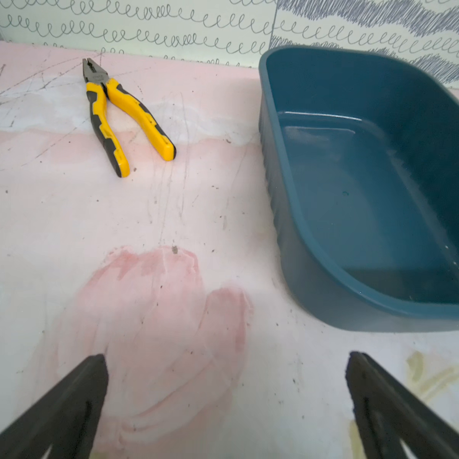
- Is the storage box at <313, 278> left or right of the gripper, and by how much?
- 0.043 metres to the right
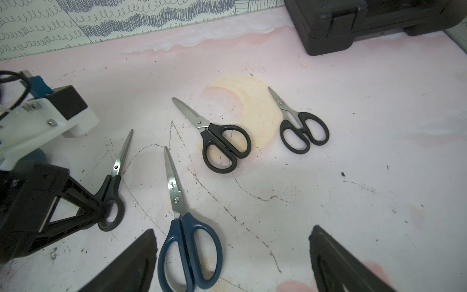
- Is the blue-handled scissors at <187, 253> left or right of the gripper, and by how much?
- 0.047 metres to the left
